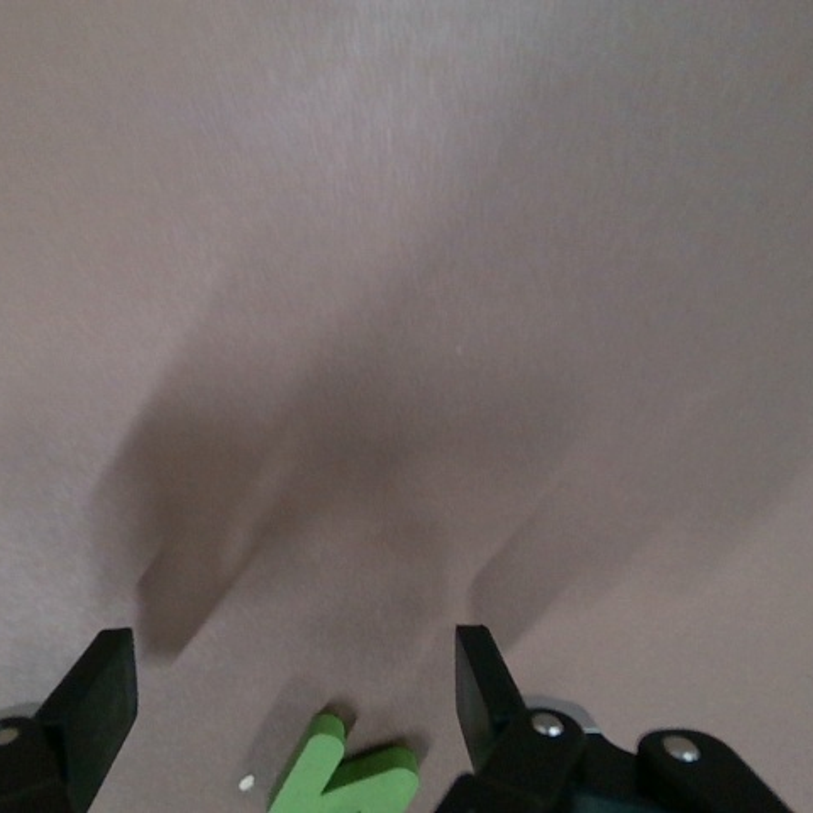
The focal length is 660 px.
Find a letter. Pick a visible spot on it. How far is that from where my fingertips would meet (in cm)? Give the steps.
Where the fingertips would meet: pixel (294, 647), depth ~ 16.4 cm
Letter: pixel (346, 773), depth ~ 16.8 cm
Ahead = object depth - fingertip depth = 16.8 - 16.4 = 0.4 cm
Right of the fingertips ~ 1.3 cm
Down from the fingertips ~ 3.4 cm
Straight-line distance = sqrt(ahead**2 + right**2 + down**2) = sqrt(0.4**2 + 1.3**2 + 3.4**2) = 3.7 cm
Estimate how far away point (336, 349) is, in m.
0.15
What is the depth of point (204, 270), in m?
0.14
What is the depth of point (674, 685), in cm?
16.3
